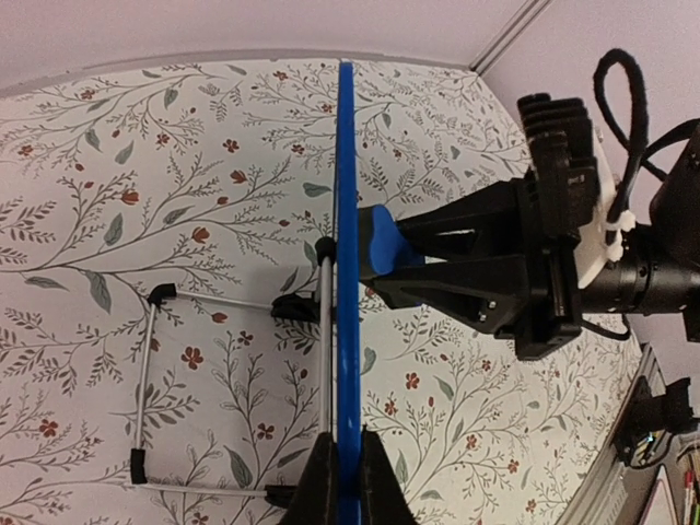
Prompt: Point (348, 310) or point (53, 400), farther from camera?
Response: Point (53, 400).

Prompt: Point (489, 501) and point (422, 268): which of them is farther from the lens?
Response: Point (489, 501).

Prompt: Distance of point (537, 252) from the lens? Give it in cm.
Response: ~16.8 centimetres.

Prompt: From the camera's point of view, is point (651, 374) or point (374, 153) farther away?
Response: Point (651, 374).

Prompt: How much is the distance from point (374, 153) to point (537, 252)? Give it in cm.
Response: ~30.9 centimetres.

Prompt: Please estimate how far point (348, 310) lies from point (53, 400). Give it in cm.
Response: ~25.2 centimetres.

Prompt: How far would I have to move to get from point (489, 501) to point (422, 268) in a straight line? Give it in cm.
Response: ~29.6 centimetres.

